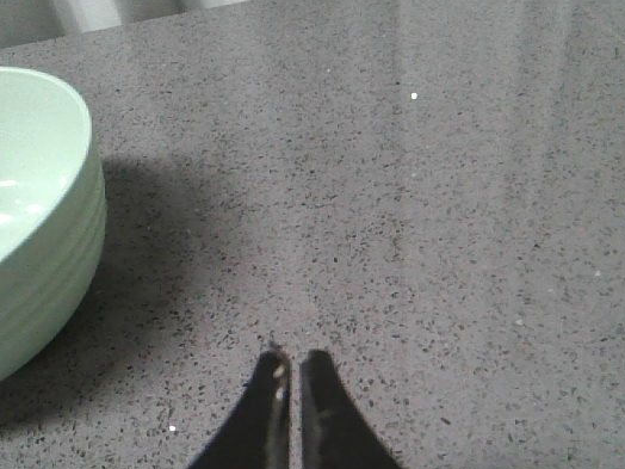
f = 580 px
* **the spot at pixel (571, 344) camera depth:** 26.2 cm.
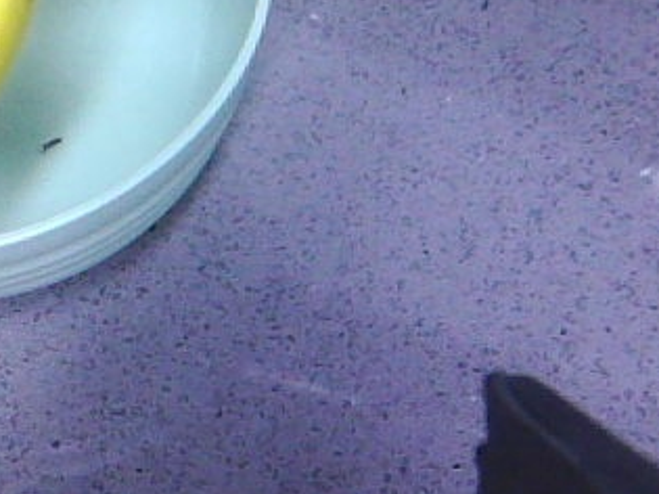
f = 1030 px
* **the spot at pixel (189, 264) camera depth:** 35.2 cm.
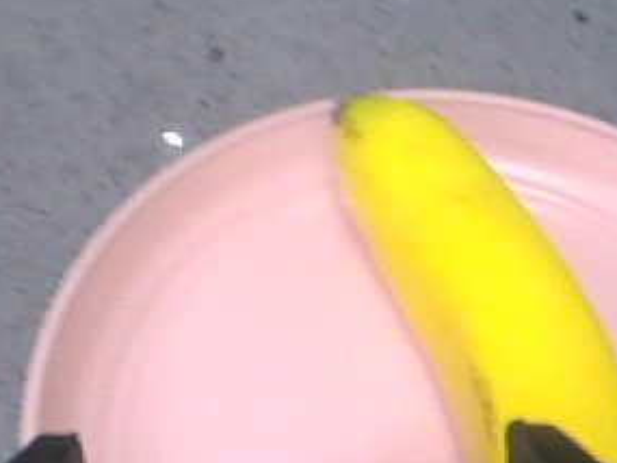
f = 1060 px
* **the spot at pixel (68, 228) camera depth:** 32.3 cm.
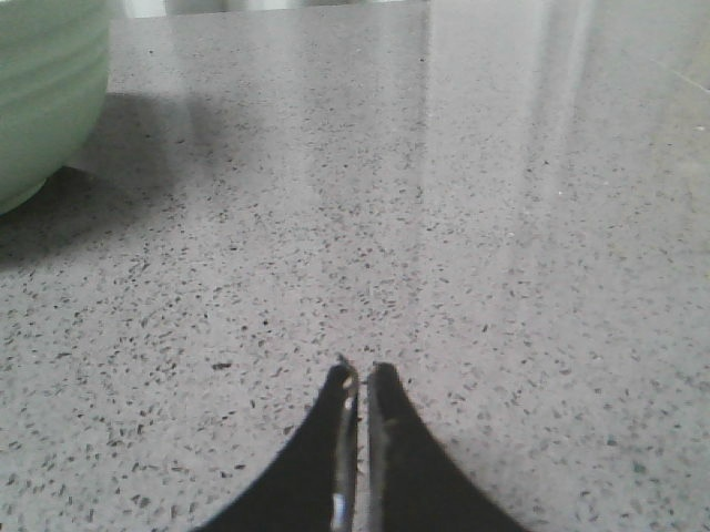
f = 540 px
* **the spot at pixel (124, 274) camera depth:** 21.5 cm.
